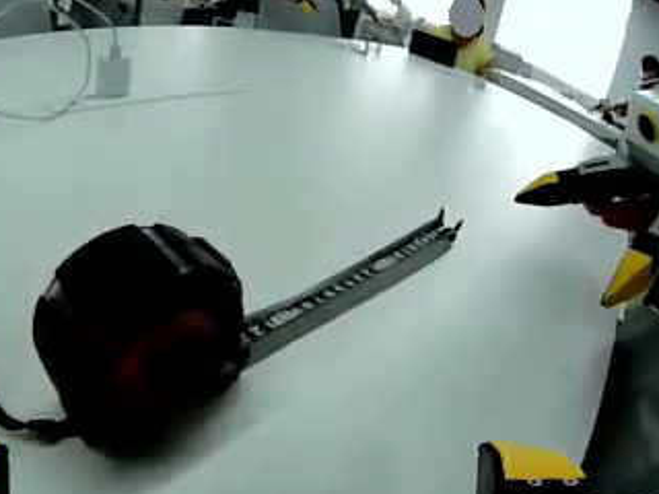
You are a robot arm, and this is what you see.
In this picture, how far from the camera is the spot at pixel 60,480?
About 136 mm.
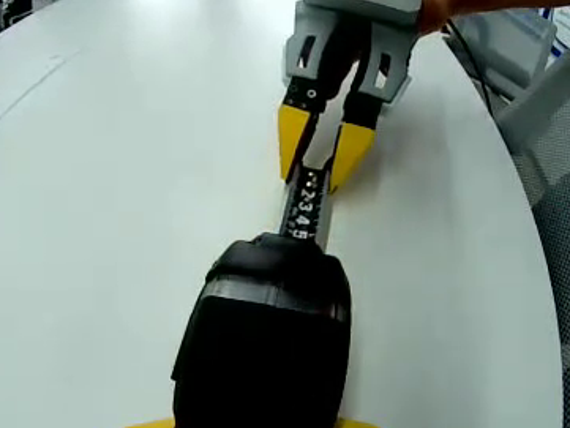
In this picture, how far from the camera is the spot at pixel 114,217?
About 203 mm.
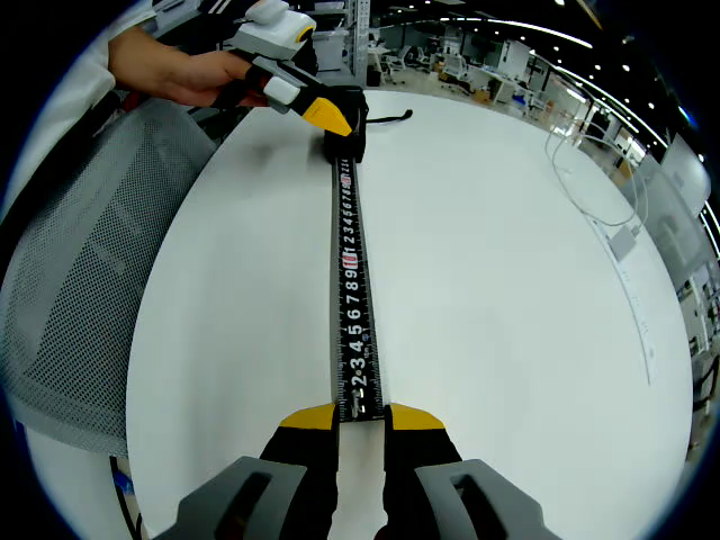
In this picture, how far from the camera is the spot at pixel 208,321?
About 146 mm.
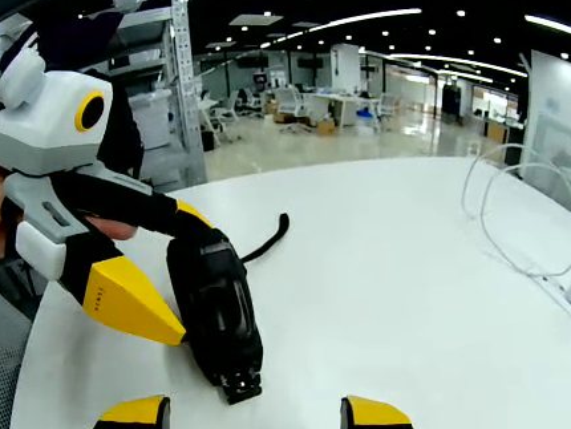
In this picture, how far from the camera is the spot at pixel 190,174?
About 994 mm.
